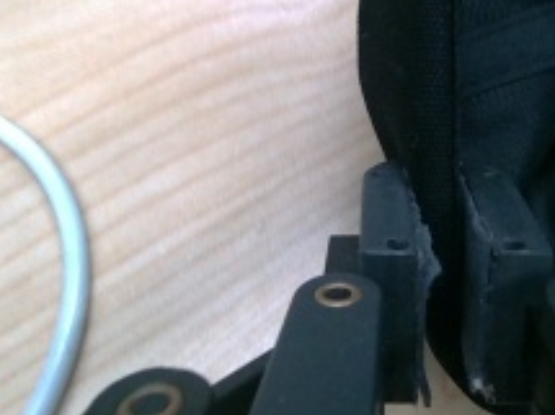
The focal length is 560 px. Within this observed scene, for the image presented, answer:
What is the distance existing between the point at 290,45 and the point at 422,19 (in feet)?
0.315

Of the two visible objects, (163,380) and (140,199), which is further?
(140,199)

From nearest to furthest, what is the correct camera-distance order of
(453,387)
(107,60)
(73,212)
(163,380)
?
(163,380) → (453,387) → (73,212) → (107,60)

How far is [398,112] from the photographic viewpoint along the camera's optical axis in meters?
0.092

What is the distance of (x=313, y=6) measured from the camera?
0.587ft

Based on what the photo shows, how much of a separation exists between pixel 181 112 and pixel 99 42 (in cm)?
3.8

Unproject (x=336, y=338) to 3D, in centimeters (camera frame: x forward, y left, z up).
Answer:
(6.4, -0.7, -1.5)

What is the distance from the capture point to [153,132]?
0.161 m

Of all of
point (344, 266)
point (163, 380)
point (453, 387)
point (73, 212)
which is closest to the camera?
point (163, 380)

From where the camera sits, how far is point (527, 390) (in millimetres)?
77

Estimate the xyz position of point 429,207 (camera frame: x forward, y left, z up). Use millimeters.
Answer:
(88, -25, 0)

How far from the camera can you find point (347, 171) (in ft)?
0.491

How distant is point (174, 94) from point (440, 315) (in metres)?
0.106

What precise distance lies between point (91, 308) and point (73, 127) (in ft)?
0.174

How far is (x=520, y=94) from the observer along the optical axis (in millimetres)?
144

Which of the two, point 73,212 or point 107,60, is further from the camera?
point 107,60

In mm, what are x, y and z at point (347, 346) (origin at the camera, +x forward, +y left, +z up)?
(62, -8, -15)

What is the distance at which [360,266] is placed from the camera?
7.8 centimetres

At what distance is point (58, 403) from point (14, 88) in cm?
9.1

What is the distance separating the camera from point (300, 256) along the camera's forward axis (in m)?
0.140

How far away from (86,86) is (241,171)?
54 millimetres

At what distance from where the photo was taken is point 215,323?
0.134 metres

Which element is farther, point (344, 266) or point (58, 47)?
point (58, 47)
